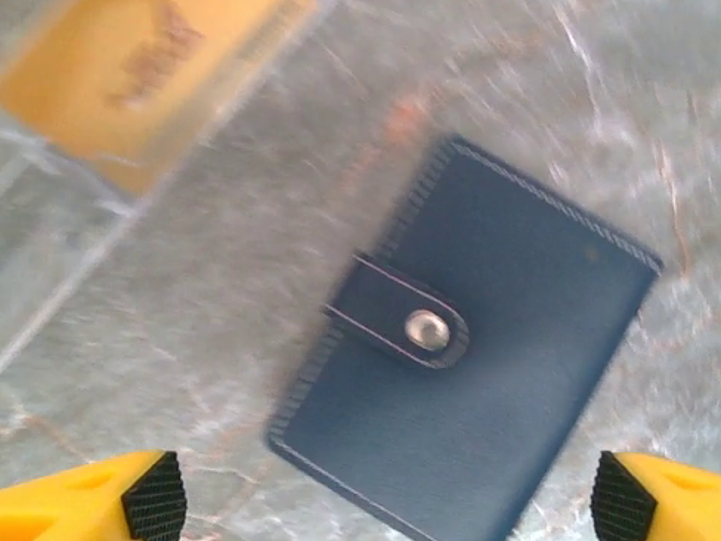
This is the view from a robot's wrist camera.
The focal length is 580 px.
- Let's figure out how wide the card holder is.
A. 8 centimeters
B. 20 centimeters
C. 5 centimeters
D. 12 centimeters
- A
- Looking at this photo, what's the depth of the card holder?
A. 16 centimeters
B. 8 centimeters
C. 11 centimeters
D. 5 centimeters
- A
